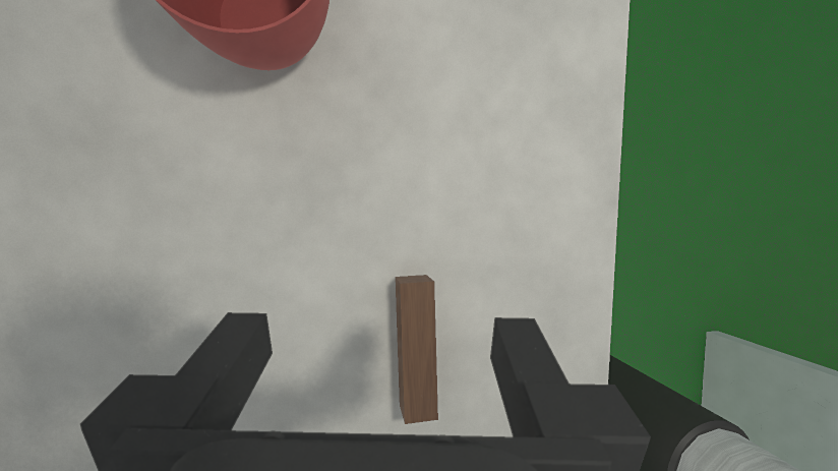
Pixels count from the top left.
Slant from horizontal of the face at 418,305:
0°
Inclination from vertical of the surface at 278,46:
2°
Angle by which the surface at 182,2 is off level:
79°
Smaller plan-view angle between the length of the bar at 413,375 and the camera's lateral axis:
88°
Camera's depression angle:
77°
